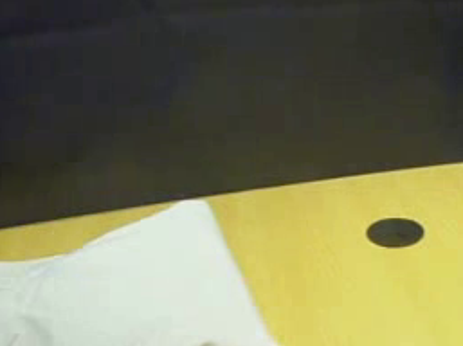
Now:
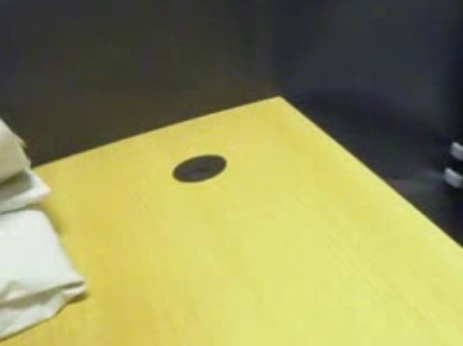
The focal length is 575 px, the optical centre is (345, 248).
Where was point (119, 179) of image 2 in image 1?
[309, 232]
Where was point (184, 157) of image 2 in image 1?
[377, 217]
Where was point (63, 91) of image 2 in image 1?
[265, 126]
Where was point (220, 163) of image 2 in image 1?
[416, 229]
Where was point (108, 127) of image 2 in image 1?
[302, 172]
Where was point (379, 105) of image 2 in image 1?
out of view
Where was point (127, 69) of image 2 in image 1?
[330, 112]
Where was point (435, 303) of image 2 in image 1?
out of view
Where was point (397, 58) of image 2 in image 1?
out of view
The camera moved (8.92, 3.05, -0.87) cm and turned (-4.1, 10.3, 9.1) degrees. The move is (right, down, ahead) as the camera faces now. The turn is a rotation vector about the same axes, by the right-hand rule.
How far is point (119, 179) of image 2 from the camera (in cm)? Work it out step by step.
In image 1: (309, 232)
Lens distortion: too large to triangulate
Depth ≈ 54.2 cm
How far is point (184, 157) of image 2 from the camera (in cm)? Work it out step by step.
In image 1: (377, 217)
Lens distortion: too large to triangulate
Depth ≈ 56.6 cm
